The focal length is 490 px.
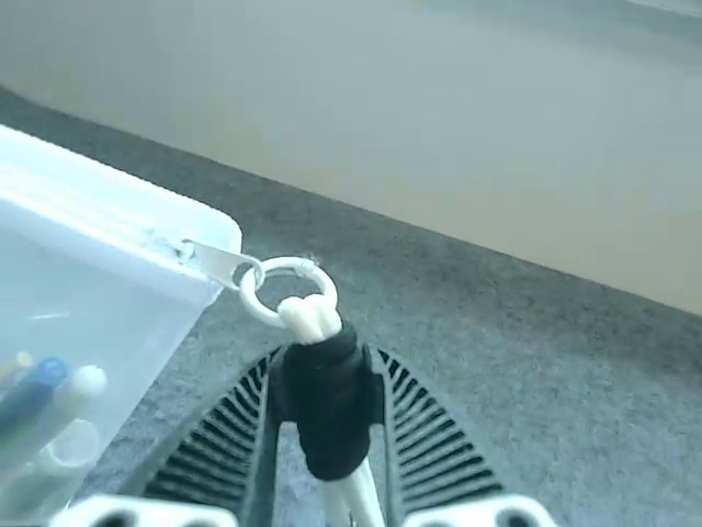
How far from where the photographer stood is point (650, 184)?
431 mm

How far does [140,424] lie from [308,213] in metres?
0.270

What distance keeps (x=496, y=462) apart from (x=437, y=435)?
0.038 ft

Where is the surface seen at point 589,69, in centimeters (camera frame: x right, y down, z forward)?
(18.0, -15.5, 39.6)

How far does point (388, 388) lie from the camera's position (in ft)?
0.355

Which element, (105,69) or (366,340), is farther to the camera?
(105,69)

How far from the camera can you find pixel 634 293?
480 mm

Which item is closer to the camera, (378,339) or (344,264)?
(378,339)

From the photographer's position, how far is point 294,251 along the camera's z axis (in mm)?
450

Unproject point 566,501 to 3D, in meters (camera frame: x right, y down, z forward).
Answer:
(0.120, 0.141, 0.295)

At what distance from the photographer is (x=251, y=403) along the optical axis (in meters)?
0.103

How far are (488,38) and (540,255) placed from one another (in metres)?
0.207

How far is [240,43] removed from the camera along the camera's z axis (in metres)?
0.467

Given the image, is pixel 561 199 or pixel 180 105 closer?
pixel 561 199

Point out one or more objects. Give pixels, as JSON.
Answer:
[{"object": "white ring", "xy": [287, 288]}, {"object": "pull cord", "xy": [324, 401]}]

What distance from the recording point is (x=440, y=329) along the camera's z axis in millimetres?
397

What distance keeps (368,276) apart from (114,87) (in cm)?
34.9

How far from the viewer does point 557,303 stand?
17.65 inches
